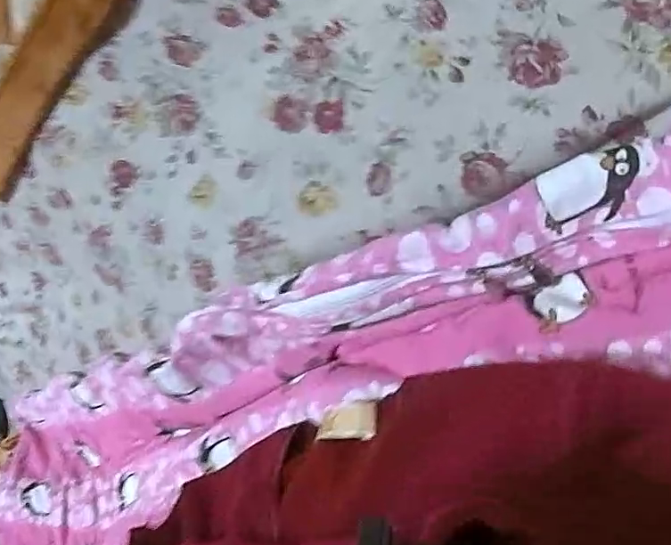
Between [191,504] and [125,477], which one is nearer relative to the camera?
[191,504]

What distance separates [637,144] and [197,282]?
302 millimetres

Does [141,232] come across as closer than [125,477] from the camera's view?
Yes

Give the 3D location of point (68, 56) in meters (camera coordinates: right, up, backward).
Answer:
(-0.202, 0.172, -0.357)

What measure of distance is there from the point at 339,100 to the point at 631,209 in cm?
16.2

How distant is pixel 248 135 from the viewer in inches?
13.27

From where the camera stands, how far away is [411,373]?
282mm

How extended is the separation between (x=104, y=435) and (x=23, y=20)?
425 millimetres

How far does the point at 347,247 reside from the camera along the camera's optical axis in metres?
0.297

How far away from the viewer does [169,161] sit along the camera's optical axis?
1.259ft

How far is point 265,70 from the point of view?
1.062 ft

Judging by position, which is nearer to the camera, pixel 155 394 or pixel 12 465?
pixel 155 394

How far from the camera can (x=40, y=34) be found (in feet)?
1.147

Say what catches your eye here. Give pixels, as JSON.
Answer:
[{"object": "red cloth", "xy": [607, 481]}]

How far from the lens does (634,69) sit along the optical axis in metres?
0.195

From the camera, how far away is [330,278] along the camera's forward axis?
0.292m

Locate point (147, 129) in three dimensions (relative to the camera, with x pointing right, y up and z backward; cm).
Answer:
(-13.9, 11.1, -38.3)

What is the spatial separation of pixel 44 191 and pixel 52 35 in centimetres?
16.6
